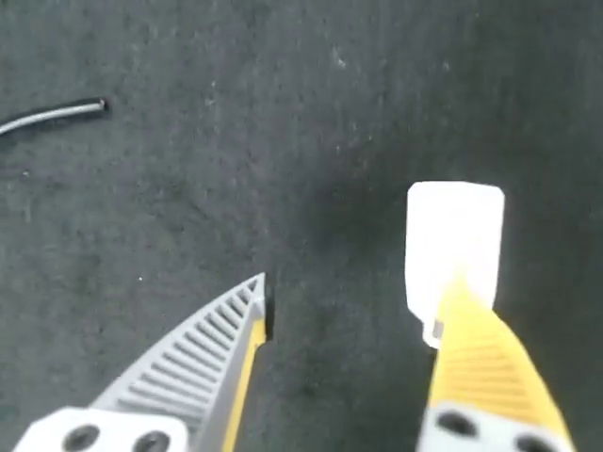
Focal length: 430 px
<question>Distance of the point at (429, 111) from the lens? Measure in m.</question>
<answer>0.155 m</answer>
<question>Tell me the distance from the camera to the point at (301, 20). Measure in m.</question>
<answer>0.149 m</answer>
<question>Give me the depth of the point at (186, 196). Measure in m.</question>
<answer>0.155 m</answer>
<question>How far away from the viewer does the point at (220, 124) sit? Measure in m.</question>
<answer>0.152 m</answer>
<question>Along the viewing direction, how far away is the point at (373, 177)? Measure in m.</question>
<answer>0.157 m</answer>
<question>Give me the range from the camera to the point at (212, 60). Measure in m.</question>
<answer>0.149 m</answer>
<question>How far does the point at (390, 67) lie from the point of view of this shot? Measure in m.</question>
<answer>0.152 m</answer>
